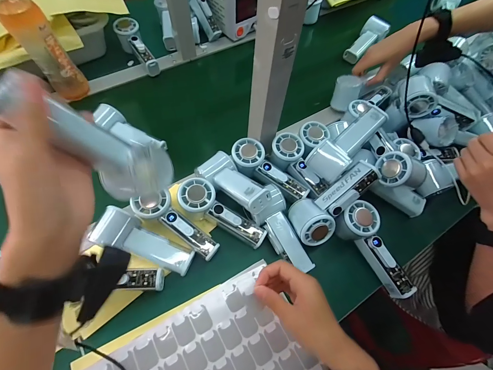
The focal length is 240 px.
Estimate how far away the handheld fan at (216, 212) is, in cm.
40.0
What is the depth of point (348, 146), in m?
0.384
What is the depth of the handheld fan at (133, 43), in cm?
58.6
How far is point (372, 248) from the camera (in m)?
0.361
